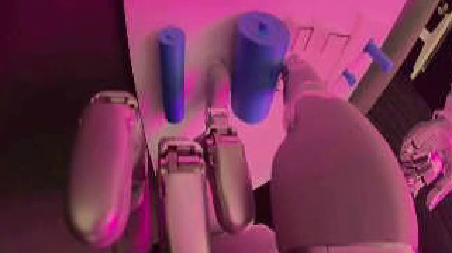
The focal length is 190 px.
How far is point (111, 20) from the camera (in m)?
0.07
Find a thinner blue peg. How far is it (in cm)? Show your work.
Pixel: (173, 70)
Endpoints: (171, 26), (171, 122)
Span in the image = 122 - 26 = 96 px
True span ≈ 5.0 cm
Distance = focal length × true span / span in the image = 190 × 5.0 / 96 = 9.9 cm
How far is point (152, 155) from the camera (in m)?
0.15
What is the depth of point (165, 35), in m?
0.09
